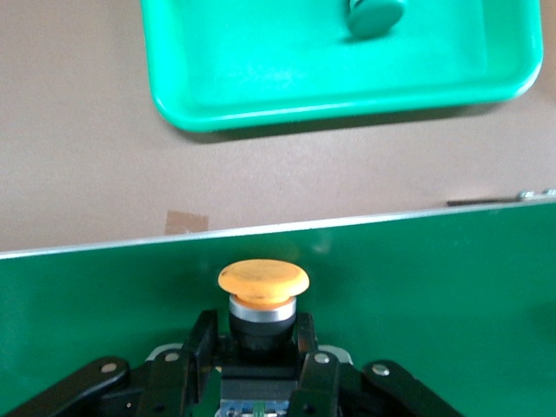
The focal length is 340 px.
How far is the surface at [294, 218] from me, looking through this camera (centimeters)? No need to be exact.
about 24 centimeters

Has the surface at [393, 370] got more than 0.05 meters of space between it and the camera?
yes

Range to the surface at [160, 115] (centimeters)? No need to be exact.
about 23 centimeters

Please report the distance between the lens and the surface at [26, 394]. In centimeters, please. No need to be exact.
about 17 centimeters

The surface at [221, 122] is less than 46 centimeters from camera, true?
yes

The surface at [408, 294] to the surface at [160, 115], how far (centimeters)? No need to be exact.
about 20 centimeters

